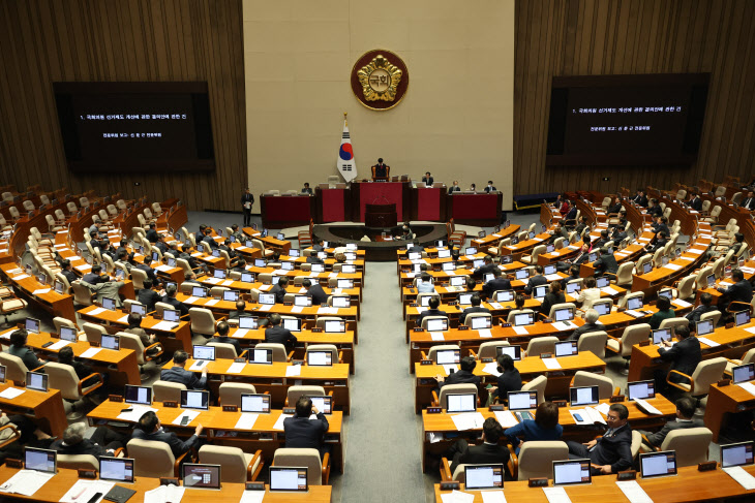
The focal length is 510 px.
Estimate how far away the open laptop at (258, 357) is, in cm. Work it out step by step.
Edges: (248, 356), (272, 356)
True span ≈ 34.8 cm
Apparent span = 272 − 248 = 24 px
Distance = focal length × true span / apparent span = 510 × 34.8 / 24 = 739.5 cm
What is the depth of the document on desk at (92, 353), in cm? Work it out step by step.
Edges: (78, 356), (103, 348)
True span ≈ 39.2 cm
Apparent span = √((103 − 78)² + (356 − 348)²) = 26 px
Distance = focal length × true span / apparent span = 510 × 39.2 / 26 = 768.9 cm
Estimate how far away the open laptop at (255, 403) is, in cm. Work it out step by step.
Edges: (240, 402), (270, 403)
True span ≈ 35.4 cm
Apparent span = √((270 − 240)² + (403 − 402)²) = 30 px
Distance = focal length × true span / apparent span = 510 × 35.4 / 30 = 601.8 cm
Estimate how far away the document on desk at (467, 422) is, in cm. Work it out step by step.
Edges: (453, 422), (485, 419)
True span ≈ 35.7 cm
Apparent span = √((485 − 453)² + (422 − 419)²) = 32 px
Distance = focal length × true span / apparent span = 510 × 35.7 / 32 = 569.0 cm
